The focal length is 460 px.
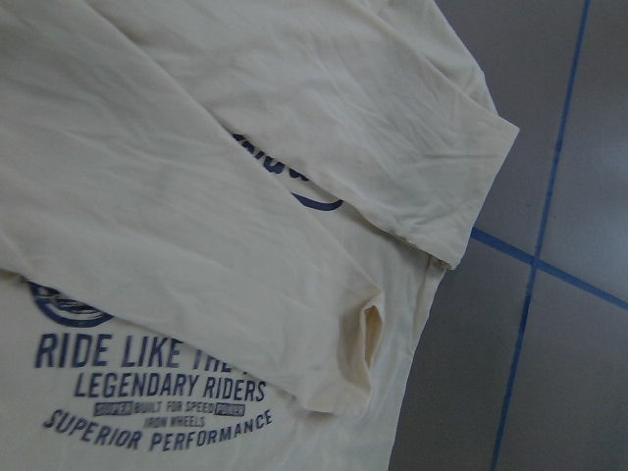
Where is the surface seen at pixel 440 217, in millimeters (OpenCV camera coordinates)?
(102, -17, 372)

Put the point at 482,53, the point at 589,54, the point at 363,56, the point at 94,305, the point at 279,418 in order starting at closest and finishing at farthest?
the point at 94,305
the point at 279,418
the point at 363,56
the point at 482,53
the point at 589,54

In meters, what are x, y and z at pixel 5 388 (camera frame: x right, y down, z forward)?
(-0.142, 0.069, 0.209)

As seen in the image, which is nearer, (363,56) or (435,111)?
(363,56)

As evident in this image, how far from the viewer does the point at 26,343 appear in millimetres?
213

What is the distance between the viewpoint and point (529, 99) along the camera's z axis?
45.6cm

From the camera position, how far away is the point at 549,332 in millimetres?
508

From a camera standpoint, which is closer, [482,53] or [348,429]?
[348,429]

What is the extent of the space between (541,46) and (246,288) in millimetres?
397

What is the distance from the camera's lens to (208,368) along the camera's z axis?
0.269m

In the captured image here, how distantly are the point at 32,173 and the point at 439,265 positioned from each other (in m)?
0.294

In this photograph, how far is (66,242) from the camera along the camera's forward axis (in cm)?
21.7

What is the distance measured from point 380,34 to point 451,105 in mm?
92

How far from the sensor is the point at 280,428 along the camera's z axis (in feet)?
0.989

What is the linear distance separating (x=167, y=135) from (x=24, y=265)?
0.093 metres

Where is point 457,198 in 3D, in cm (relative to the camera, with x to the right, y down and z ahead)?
(12.1, -3.3, 38.5)

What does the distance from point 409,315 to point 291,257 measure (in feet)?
0.415

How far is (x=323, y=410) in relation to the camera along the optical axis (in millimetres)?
311

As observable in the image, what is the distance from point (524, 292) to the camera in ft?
1.553

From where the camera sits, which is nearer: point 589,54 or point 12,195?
point 12,195

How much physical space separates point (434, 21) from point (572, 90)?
23.6cm

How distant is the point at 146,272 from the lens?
0.241m

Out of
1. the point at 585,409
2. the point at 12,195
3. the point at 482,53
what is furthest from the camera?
the point at 585,409
